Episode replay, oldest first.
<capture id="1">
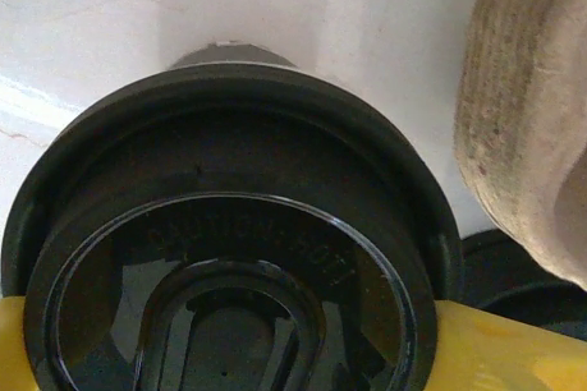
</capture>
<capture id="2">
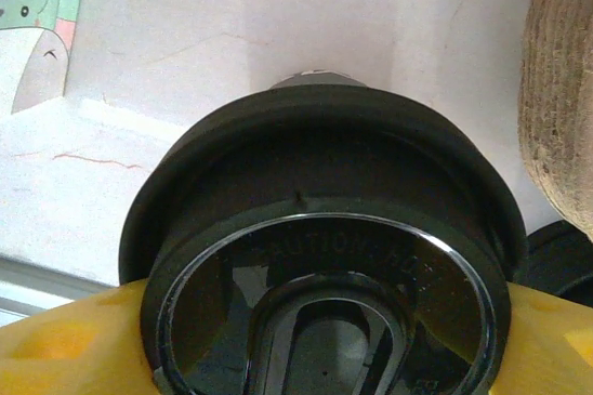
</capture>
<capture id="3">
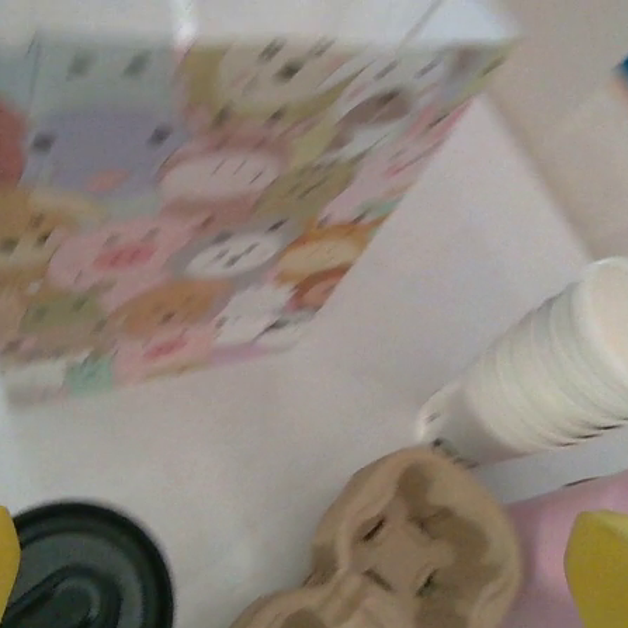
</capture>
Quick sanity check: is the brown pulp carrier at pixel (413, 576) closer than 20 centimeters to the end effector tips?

nope

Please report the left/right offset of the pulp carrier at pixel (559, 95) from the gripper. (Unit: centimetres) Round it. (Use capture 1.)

8 centimeters right or so.

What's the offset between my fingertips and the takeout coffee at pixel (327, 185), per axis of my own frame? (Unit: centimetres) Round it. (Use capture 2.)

Travel 0 centimeters left, 4 centimeters up and 1 centimeter back.

